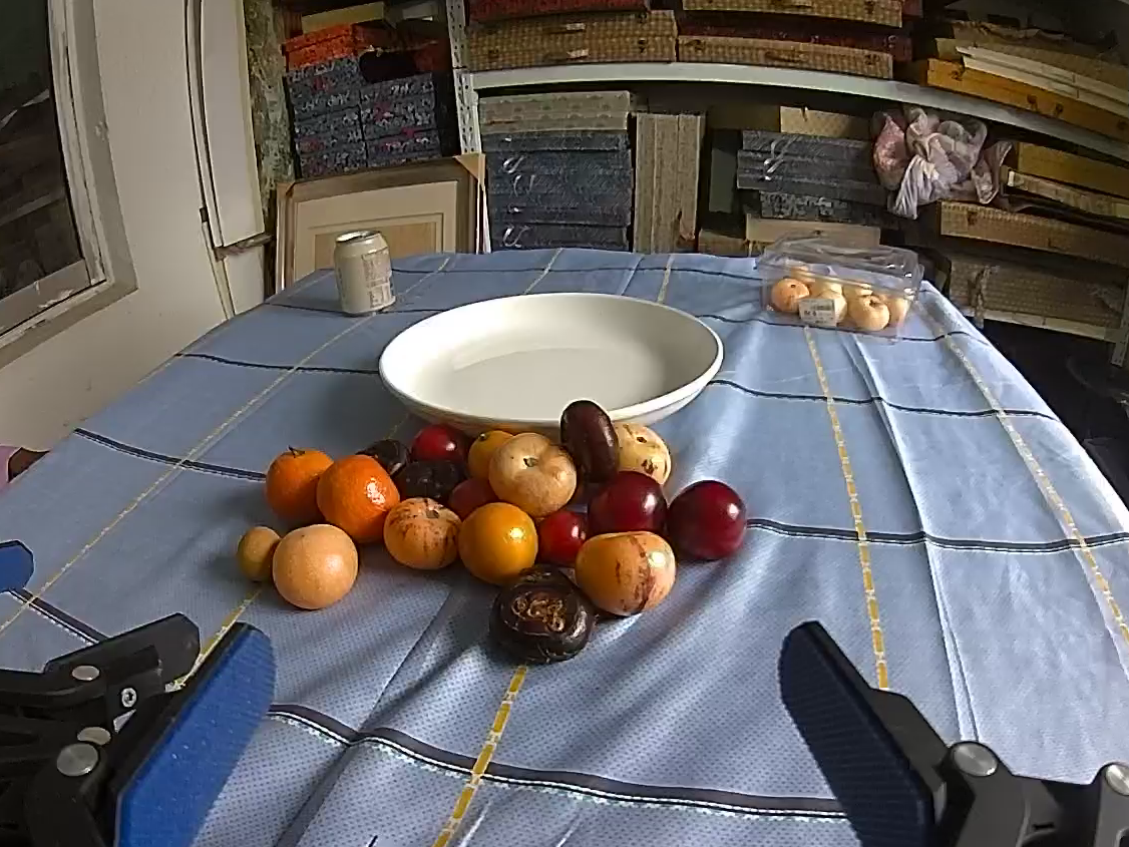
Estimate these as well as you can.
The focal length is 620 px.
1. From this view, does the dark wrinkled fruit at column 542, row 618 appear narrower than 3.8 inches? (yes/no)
yes
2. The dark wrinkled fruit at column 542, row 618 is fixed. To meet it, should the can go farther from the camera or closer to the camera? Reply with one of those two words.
closer
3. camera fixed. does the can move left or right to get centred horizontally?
right
